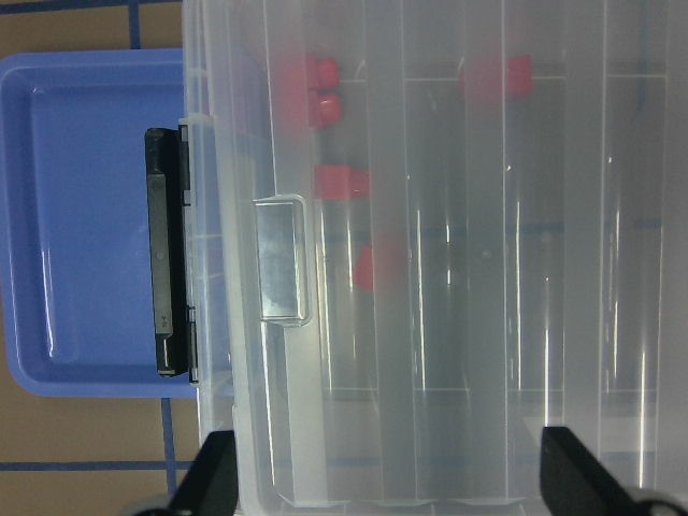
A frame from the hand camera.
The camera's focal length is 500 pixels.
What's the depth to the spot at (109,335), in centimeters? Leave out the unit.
51.0
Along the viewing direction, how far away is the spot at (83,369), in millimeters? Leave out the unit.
511
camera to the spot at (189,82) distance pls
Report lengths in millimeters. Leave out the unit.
313
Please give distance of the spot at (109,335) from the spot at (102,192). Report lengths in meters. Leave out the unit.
0.145
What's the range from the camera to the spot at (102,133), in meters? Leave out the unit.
0.489
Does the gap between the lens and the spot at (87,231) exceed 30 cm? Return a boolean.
true
